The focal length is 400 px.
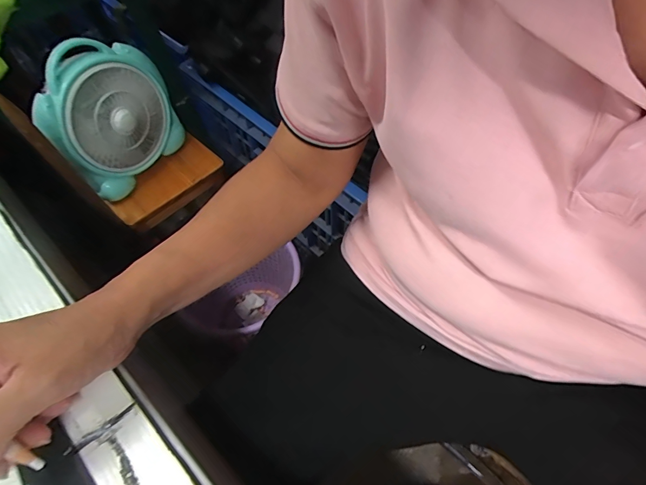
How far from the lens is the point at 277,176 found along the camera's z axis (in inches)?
14.22

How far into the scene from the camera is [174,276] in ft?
0.962

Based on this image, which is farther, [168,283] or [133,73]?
[133,73]

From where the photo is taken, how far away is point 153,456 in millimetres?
248

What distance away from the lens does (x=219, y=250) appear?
1.076 ft

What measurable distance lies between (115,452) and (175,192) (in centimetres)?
62.8

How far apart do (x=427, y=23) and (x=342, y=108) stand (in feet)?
0.325

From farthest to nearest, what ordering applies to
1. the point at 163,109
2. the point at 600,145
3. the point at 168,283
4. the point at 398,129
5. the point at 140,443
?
the point at 163,109
the point at 168,283
the point at 140,443
the point at 398,129
the point at 600,145

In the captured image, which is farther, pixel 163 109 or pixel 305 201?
pixel 163 109

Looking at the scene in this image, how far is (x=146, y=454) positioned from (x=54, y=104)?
0.596m

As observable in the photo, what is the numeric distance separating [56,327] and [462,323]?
0.907 feet

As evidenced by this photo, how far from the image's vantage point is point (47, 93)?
2.052 ft

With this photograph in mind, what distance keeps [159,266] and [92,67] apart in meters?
0.537

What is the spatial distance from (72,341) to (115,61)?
0.609 metres

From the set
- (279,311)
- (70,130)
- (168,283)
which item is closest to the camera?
(168,283)

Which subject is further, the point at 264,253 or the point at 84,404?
the point at 264,253

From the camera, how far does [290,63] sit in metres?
0.295

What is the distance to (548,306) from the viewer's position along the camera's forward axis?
263 mm

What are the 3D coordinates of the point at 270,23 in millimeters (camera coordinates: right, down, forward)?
(-103, -432, 787)

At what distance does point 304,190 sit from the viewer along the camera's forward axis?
1.196 feet

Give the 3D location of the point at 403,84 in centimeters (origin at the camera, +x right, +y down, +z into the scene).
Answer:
(4.2, -8.2, 20.8)

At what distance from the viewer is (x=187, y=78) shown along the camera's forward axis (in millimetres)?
899

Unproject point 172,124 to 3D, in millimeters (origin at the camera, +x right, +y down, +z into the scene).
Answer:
(-300, -235, 795)
